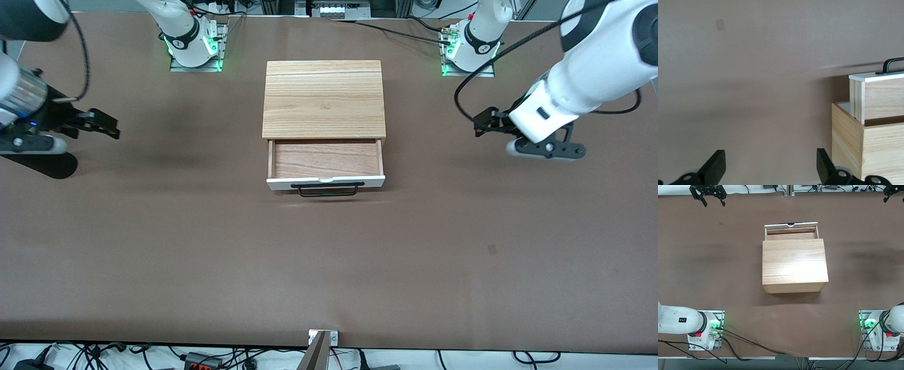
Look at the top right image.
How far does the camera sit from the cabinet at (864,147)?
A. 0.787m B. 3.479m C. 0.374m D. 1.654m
C.

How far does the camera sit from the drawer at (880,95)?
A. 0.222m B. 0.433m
B.

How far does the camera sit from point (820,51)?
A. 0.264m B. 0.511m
B.

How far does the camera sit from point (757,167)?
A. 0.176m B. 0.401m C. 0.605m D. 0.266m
C.

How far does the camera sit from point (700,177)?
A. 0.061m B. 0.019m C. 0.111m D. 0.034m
C.

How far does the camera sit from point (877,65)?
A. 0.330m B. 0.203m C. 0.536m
C.

